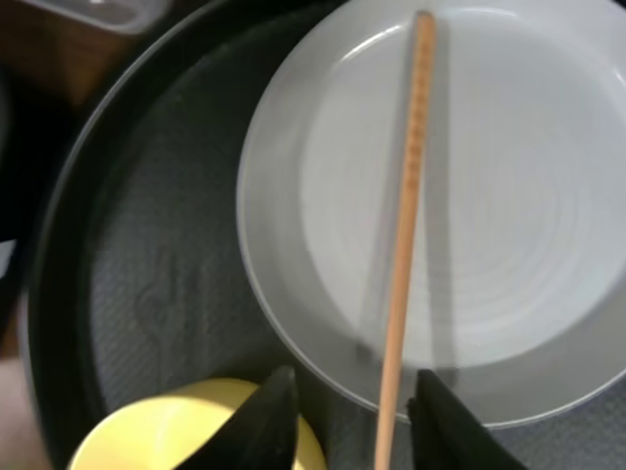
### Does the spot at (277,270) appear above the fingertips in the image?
yes

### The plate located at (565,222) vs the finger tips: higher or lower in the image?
higher

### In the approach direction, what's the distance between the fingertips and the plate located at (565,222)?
about 0.098 m

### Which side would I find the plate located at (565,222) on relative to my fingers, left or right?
right

